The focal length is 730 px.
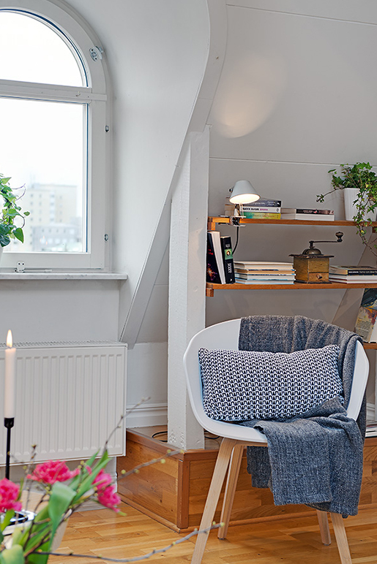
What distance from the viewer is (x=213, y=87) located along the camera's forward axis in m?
2.71

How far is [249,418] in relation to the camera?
2.59 metres

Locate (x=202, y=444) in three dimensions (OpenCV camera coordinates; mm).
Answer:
(56, 662, 2954)

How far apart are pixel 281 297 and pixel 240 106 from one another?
3.33ft

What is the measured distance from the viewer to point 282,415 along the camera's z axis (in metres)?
2.64

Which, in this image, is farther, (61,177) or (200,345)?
(61,177)

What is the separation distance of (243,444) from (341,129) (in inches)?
56.4

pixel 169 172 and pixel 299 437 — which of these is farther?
pixel 169 172

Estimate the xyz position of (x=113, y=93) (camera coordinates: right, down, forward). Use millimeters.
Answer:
(-348, -881, 3414)

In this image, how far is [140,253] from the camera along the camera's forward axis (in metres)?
3.18

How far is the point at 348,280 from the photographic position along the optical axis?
10.3 ft

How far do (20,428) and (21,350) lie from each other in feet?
1.05

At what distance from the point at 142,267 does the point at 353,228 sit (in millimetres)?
1019

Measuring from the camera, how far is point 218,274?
2.94 meters

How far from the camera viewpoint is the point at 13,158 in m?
3.26

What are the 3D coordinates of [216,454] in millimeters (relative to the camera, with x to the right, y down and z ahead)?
(112, 696, 2924)

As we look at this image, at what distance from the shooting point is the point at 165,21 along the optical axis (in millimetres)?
2817

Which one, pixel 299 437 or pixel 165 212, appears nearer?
pixel 299 437

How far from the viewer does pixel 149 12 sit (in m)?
2.87

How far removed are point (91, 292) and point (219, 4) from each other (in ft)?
4.50

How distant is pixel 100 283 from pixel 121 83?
0.91 meters
